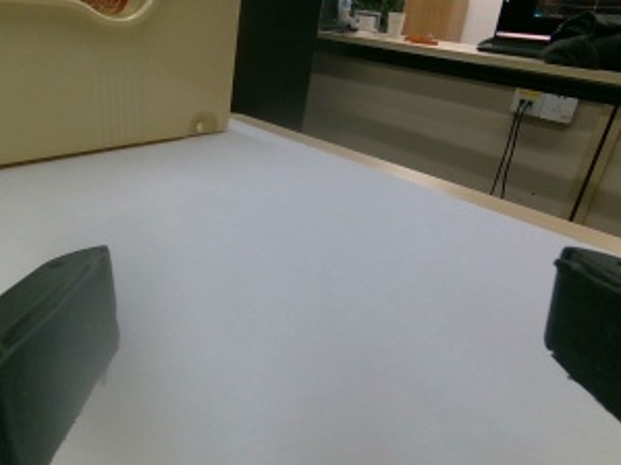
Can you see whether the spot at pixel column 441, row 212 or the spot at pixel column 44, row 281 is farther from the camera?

the spot at pixel column 441, row 212

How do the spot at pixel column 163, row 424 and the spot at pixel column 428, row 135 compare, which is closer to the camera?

the spot at pixel column 163, row 424

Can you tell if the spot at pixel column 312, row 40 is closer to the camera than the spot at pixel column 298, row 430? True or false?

false

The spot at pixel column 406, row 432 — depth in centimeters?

20.5 cm

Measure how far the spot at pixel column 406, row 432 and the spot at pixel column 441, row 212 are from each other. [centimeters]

26.8 cm

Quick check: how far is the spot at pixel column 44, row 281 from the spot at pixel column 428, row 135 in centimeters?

174.9 cm

